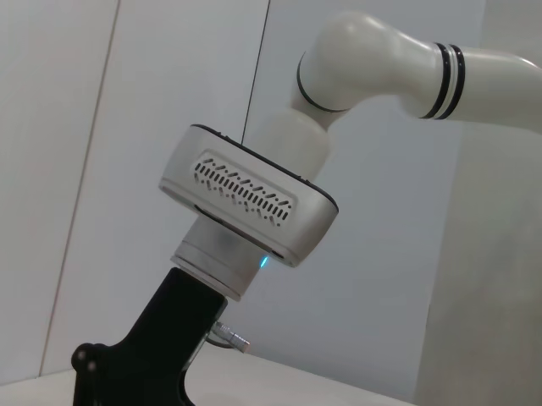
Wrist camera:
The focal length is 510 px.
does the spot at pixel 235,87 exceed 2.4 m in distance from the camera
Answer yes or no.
No
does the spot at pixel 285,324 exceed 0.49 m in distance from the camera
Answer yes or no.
Yes
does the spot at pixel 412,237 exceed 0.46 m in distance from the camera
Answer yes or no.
Yes
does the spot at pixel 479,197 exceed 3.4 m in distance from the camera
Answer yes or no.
No
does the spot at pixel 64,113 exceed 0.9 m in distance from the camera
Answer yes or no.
No
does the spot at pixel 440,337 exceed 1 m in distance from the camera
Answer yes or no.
Yes
